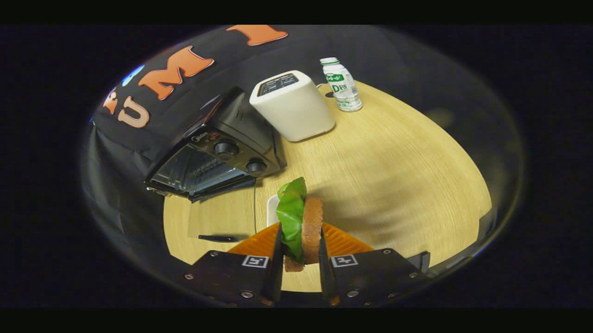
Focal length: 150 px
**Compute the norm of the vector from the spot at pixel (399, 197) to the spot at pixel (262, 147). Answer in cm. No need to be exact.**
25 centimetres

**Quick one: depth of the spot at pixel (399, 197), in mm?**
205 millimetres

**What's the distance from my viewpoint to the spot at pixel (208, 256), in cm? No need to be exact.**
7 centimetres

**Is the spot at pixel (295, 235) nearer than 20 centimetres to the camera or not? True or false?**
True

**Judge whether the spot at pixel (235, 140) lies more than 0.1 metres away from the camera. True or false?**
True

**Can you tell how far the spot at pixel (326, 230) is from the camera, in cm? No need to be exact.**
12 centimetres

